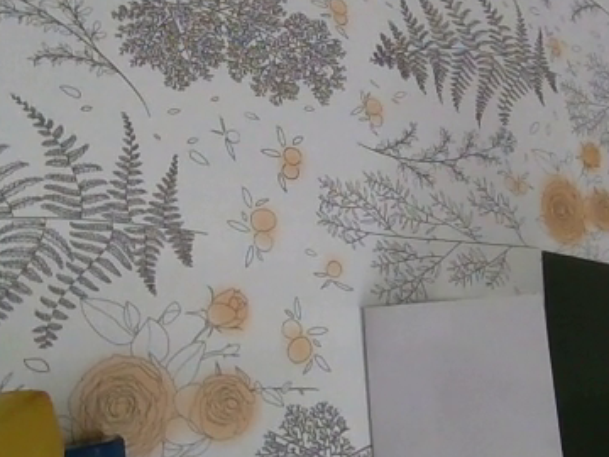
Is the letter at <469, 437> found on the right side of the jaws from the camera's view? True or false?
true
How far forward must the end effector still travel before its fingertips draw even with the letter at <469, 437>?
about 5.9 in
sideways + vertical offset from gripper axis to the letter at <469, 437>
right 2.0 in, down 6.7 in
